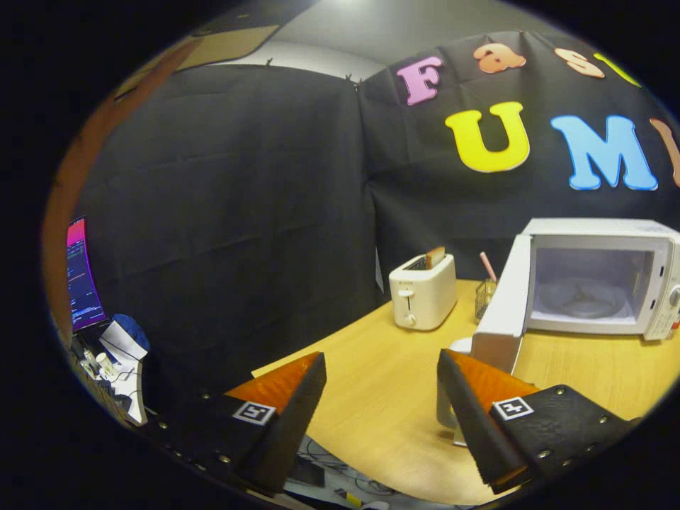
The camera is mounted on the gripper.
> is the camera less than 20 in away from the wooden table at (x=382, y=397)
yes
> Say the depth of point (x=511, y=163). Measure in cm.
~54.9 cm
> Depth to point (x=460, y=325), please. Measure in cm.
~48.2 cm
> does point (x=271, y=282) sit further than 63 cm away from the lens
yes
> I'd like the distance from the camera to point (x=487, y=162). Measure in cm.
~61.7 cm
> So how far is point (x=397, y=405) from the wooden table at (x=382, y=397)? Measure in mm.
~35 mm
